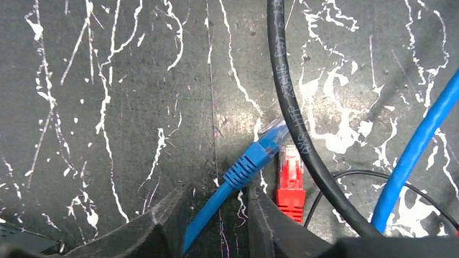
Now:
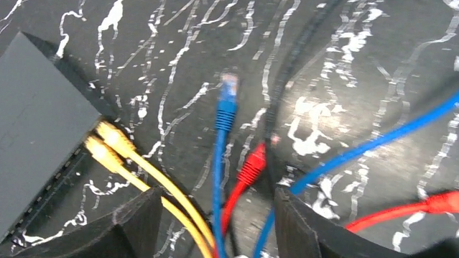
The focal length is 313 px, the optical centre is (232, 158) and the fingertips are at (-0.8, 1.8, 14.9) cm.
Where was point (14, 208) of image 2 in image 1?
out of view
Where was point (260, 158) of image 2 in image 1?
[293, 189]
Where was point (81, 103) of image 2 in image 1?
out of view
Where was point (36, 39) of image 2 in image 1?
out of view
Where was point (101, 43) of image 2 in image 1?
out of view
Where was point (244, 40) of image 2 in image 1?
[181, 46]
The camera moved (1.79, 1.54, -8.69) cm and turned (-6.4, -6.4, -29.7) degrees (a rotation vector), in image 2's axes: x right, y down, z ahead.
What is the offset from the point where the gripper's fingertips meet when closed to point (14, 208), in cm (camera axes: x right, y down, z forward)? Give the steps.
Match in image 1: out of view, so can't triangulate
Estimated depth ≈ 26.1 cm
Right of the camera ≈ -18.5 cm
Down from the camera ≈ 4.3 cm
From the fingertips = (right, down, depth) − fingertips = (-18.5, 4.3, 26.1) − (-0.8, 1.8, 14.9) = (-17.7, 2.5, 11.2) cm
Between the fingers? no
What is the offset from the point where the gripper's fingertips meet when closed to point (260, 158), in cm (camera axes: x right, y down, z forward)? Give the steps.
Match in image 1: (293, 189)
Lens distortion: small
Without the rotation = (293, 189) rotated by (6.4, 6.4, 29.7) degrees = (313, 191)
Shift in x = 313 − 260 = 53 px
Pixels from centre = 313 − 232 = 81 px
Depth = (focal length × move right − pixels from centre × move ahead) ÷ shift = (313 × 1.79 − 81 × (-8.69)) ÷ 53 = (560.27 − (-703.89)) ÷ 53 = 1264.16 ÷ 53 = 23.9 cm
Right of the camera = (x − centre x) × depth ÷ focal length = (260 − 232) × 23.9 ÷ 313 = 2.1 cm
Down from the camera = (y − centre y) × depth ÷ focal length = (158 − 158) × 23.9 ÷ 313 = 0.0 cm
From the fingertips = (right, down, depth) − fingertips = (2.1, 0.0, 23.9) − (-0.8, 1.8, 14.9) = (2.9, -1.8, 9.0) cm
Between the fingers? no
